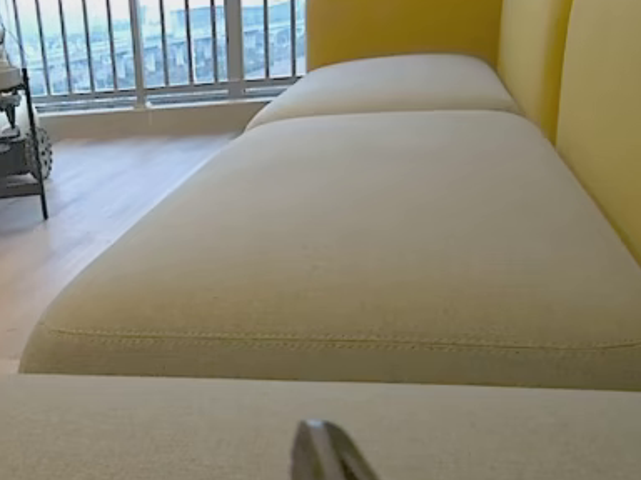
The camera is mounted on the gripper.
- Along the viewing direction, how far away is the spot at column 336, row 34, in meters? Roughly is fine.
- Roughly 2.91 meters
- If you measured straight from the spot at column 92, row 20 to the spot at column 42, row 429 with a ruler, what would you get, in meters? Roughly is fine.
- Roughly 3.93 meters
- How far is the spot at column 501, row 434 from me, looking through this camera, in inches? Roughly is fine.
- Roughly 17 inches
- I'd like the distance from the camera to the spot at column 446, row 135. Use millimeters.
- Roughly 1380 millimeters
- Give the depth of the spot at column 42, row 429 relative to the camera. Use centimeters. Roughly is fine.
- Roughly 43 centimeters
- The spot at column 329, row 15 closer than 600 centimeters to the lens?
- Yes
